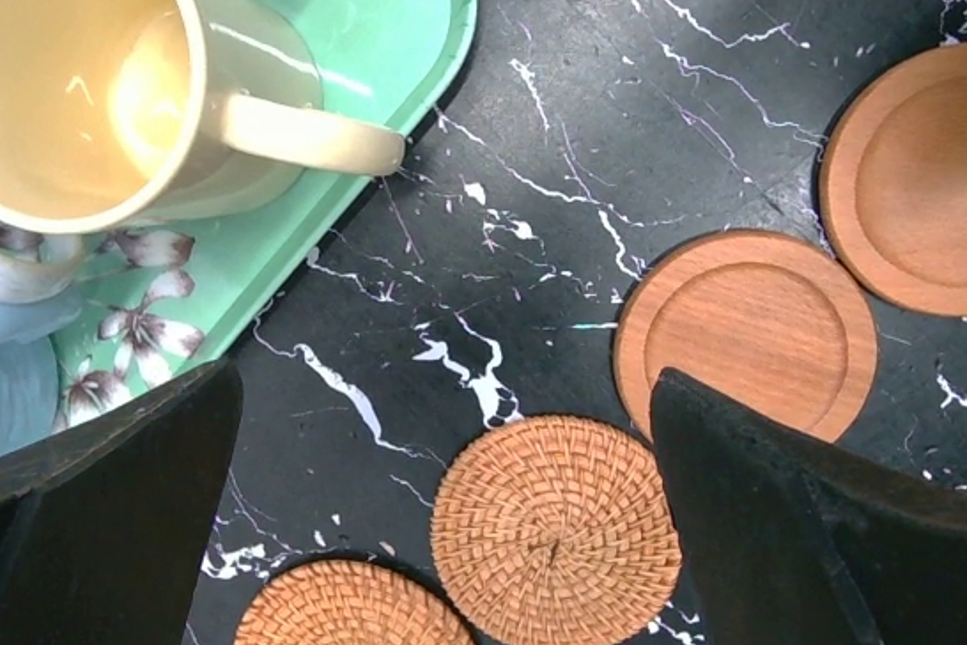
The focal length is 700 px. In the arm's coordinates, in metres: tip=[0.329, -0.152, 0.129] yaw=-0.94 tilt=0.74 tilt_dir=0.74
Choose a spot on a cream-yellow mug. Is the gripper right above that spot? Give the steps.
Cream-yellow mug: at (55, 59)
Where the gripper would land: (475, 301)
Gap right in the picture ~ -0.126 m
Gap up in the picture ~ 0.080 m
Picture right, in the arm's axes = (cos(yaw), sin(yaw)) = (cos(-0.94), sin(-0.94)) = (0.590, -0.808)
Picture up, in the arm's axes = (-sin(yaw), cos(yaw)) = (0.808, 0.590)
Move = gap right * picture right + gap up * picture up = -0.126 * (0.590, -0.808) + 0.080 * (0.808, 0.590) = (-0.010, 0.149) m
Goal = tip + move = (0.329, -0.152) + (-0.010, 0.149) = (0.319, -0.003) m
Length of the move = sqrt((-0.010)**2 + 0.149**2) = 0.149 m
Lined up (within 0.02 m)? 0.149 >= 0.02, so no
